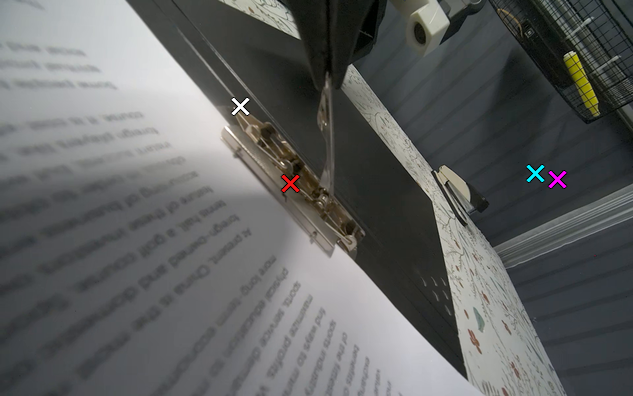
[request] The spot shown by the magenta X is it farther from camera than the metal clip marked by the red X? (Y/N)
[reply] Y.
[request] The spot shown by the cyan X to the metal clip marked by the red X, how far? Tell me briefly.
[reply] Straight line: 72.6cm.
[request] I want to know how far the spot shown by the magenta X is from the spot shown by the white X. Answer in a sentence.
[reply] My estimate is 76.6cm.
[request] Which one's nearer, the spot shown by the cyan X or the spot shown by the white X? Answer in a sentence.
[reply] The nearer one is the spot shown by the white X.
